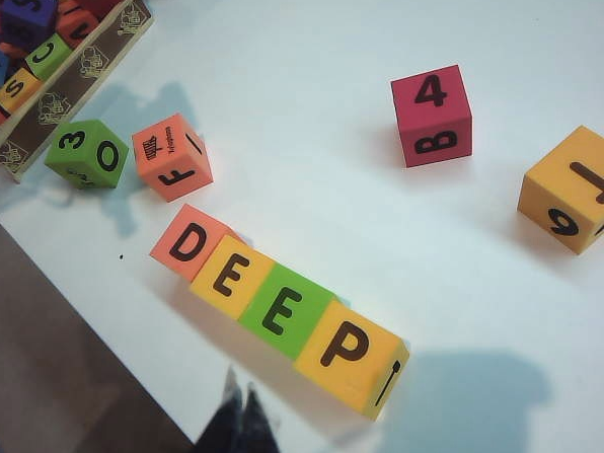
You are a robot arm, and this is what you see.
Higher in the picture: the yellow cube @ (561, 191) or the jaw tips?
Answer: The yellow cube @ (561, 191) is higher in the picture.
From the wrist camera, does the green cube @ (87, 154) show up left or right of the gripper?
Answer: left
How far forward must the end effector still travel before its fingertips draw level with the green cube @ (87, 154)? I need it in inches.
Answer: About 13.7 in along the axis.
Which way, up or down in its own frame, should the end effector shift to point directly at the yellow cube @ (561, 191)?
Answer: It's down.
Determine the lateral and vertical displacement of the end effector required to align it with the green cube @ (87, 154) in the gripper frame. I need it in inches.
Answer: You'd move 7.5 in left and 3.9 in down.
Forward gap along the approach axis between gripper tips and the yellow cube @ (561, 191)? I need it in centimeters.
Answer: The yellow cube @ (561, 191) is 19.2 cm ahead.
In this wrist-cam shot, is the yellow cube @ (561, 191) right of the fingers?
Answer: yes
